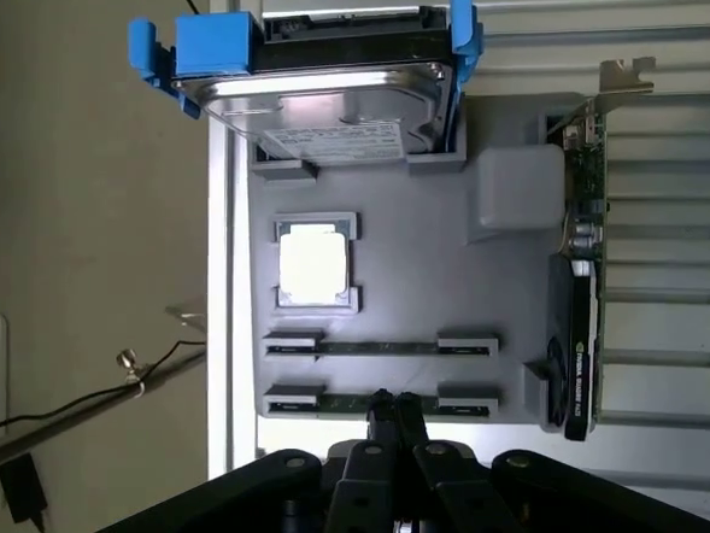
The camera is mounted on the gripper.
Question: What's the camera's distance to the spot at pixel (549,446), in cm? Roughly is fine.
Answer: about 30 centimetres

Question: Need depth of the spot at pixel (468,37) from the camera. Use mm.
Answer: about 143 millimetres

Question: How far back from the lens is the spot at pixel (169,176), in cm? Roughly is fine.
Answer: about 122 centimetres

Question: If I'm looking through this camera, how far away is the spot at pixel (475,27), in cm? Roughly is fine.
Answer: about 15 centimetres

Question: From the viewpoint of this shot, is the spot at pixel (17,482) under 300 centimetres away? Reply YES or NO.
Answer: YES

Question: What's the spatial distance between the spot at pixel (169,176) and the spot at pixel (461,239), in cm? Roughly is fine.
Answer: about 109 centimetres

